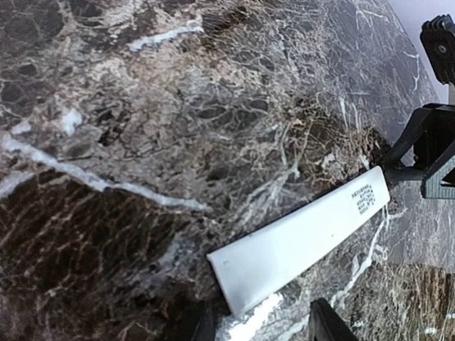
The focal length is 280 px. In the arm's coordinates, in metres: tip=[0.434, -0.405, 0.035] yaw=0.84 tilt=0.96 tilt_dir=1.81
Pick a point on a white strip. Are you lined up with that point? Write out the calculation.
White strip: pixel (257, 264)
Where the gripper would land if lowered vertically: (239, 306)
Offset right in the image ~ 0.008 m
Offset up in the image ~ 0.018 m
Image right, in the arm's axes = (cos(yaw), sin(yaw)) = (cos(0.84), sin(0.84)) = (0.667, 0.745)
Image up, in the arm's axes = (-sin(yaw), cos(yaw)) = (-0.745, 0.667)
Move = offset right * image right + offset up * image up = 0.008 * (0.667, 0.745) + 0.018 * (-0.745, 0.667) = (-0.008, 0.018) m
Goal = tip + move = (0.434, -0.405) + (-0.008, 0.018) = (0.426, -0.387) m
Length of the move = sqrt((-0.008)**2 + 0.018**2) = 0.01970 m
Lined up (within 0.02 m)? 0.01970 < 0.02, so yes
